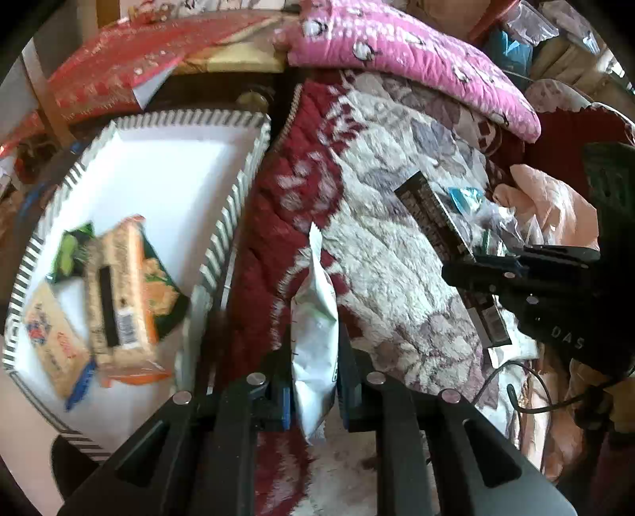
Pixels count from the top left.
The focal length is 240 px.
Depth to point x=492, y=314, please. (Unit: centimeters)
13.8 cm
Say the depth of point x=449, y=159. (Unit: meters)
0.343 m
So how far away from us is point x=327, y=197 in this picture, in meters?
0.229 m
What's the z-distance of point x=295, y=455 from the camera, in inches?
5.7 in
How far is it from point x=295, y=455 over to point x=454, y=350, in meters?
0.167 m
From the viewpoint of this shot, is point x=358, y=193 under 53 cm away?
yep
